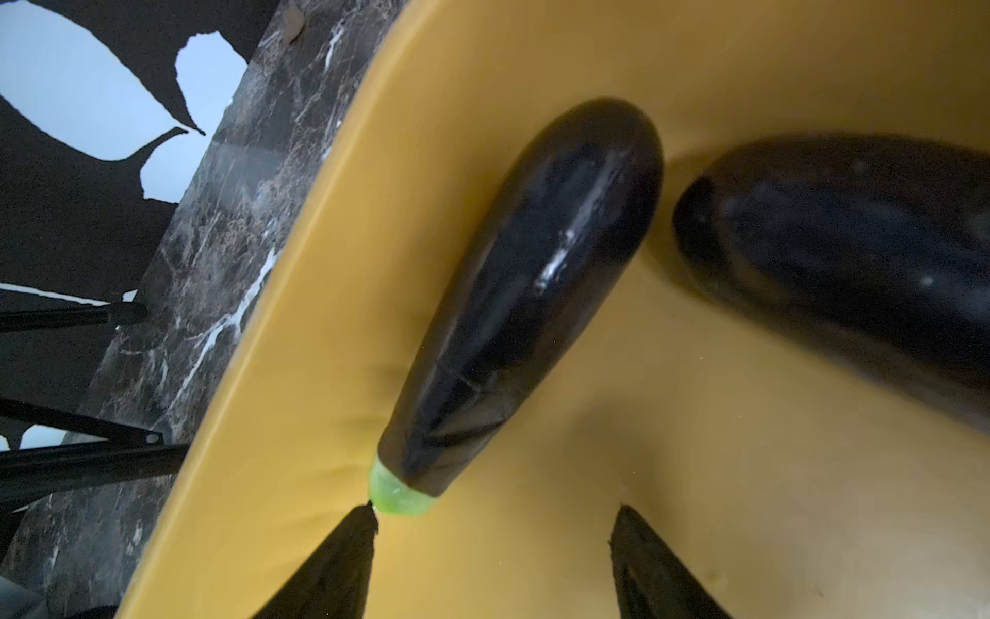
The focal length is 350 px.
Prompt: Is the yellow tray near [812, 488] positioned on the right of my jaws?
Response: Yes

Prompt: left or right: which way must the dark eggplant near [833, 233] be moved to line up with the gripper?
Response: Left

Prompt: To narrow the gap to the dark eggplant near [833, 233], which vertical direction should the gripper move in the picture?
Response: Up

